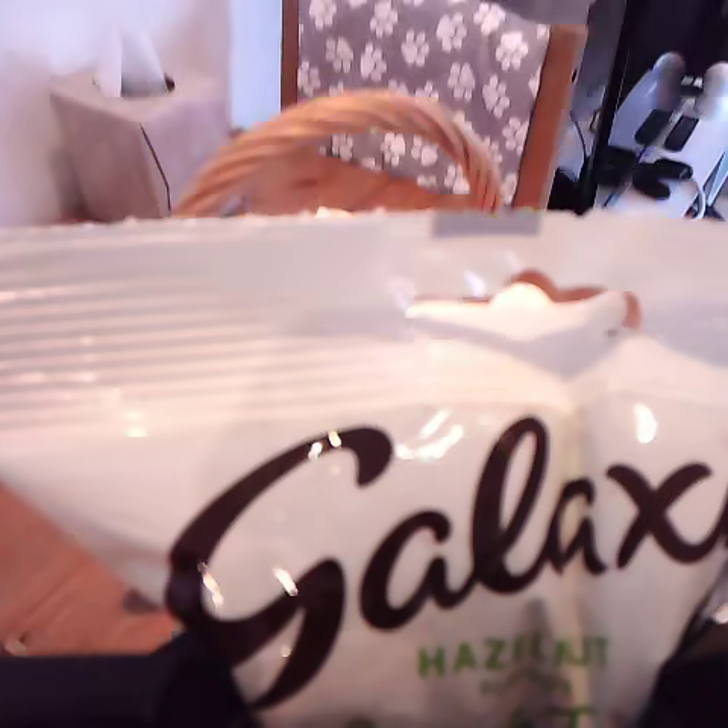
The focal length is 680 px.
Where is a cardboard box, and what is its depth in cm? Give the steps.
Pixel: (138, 150)
Edges: (69, 148), (228, 137)
Span in pixels = √((228 - 69)² + (148 - 137)²) = 159 px
Actual span ≈ 13.6 cm
Distance from the camera = focal length · actual span / span in pixels = 680 · 13.6 / 159 = 58.2 cm
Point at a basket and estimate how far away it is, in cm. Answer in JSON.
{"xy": [314, 178], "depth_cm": 74.1}
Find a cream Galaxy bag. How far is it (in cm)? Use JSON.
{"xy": [439, 489], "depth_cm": 6.7}
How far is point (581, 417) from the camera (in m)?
0.073
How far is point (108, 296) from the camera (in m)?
0.068
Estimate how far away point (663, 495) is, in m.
0.068
